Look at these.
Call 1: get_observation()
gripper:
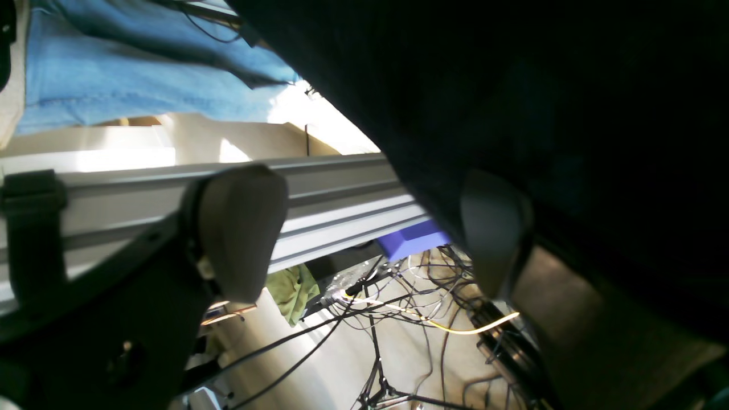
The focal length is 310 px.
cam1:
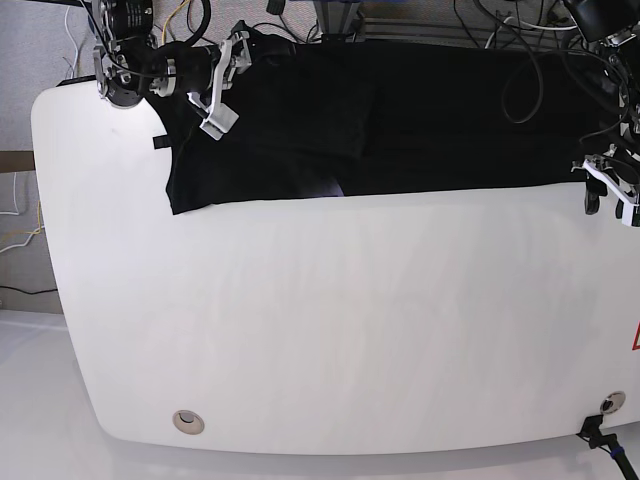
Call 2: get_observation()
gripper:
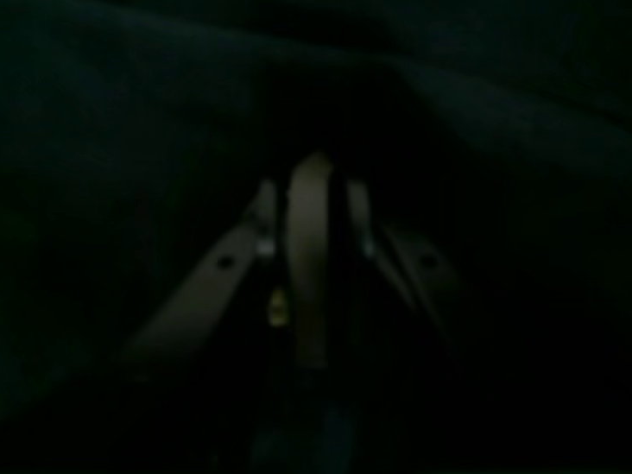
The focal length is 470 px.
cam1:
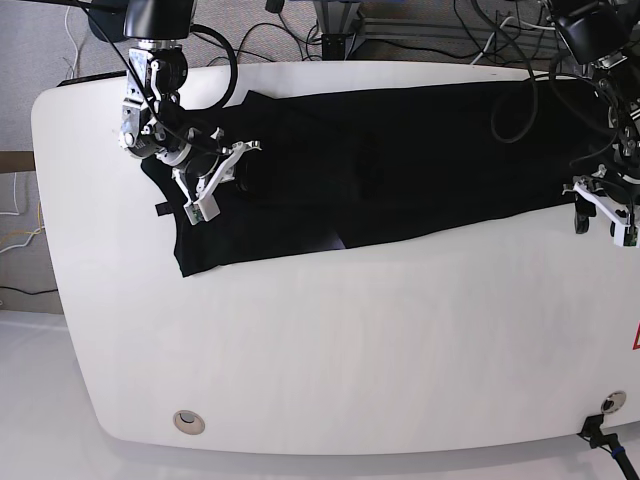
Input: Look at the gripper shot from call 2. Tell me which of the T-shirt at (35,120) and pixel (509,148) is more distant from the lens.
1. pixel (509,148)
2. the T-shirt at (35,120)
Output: 2.
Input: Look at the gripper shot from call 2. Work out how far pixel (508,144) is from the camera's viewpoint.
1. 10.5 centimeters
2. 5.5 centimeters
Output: 1.
